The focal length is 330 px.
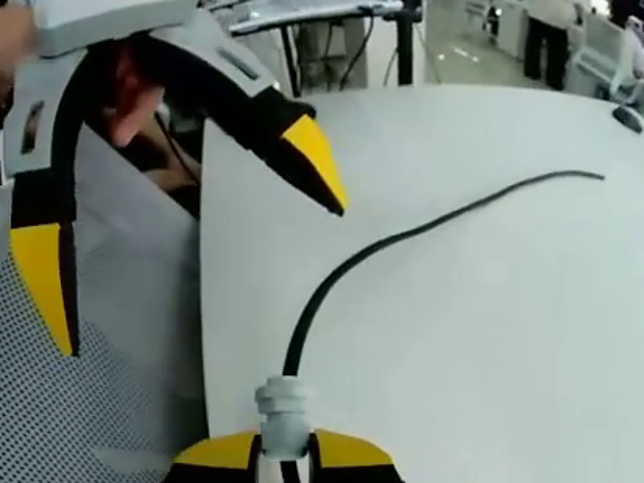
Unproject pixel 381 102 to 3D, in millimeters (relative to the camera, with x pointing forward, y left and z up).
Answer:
(476, -97, 216)

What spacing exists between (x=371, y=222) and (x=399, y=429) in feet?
0.602

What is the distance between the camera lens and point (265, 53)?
4.914 ft

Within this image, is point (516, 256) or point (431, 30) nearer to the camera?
point (516, 256)

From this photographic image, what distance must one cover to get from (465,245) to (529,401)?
148 mm

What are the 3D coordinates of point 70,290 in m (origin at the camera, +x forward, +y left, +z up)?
(0.098, 0.094, -0.017)

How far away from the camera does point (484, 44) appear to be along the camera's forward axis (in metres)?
3.292

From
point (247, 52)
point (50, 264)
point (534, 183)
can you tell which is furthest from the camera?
point (534, 183)

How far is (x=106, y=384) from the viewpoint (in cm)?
17.6

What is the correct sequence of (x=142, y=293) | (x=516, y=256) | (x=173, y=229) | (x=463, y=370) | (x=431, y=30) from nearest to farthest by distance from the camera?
(x=463, y=370), (x=142, y=293), (x=516, y=256), (x=173, y=229), (x=431, y=30)

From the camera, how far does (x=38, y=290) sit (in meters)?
0.084

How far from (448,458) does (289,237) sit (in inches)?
8.82

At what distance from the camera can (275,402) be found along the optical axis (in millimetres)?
112

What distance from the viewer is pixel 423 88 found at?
1.693 ft

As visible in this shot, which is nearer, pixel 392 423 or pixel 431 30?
pixel 392 423

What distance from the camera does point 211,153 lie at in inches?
16.02

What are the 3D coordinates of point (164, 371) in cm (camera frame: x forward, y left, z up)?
(22.1, 12.1, -10.1)

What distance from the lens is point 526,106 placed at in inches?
19.39

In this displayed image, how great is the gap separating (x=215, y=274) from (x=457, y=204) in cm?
24.6

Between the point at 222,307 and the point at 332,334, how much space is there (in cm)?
9.1

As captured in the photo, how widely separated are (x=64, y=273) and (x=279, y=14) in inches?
18.65

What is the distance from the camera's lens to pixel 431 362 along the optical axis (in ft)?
0.708

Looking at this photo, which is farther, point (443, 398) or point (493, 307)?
point (493, 307)
